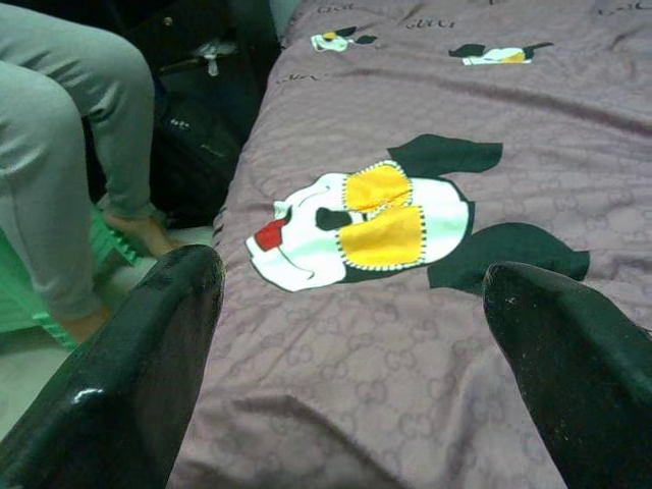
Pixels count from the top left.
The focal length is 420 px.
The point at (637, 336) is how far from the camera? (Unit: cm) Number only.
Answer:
6.3
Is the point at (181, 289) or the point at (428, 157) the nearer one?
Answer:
point at (181, 289)
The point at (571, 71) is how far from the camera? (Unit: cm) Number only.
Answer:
49.6
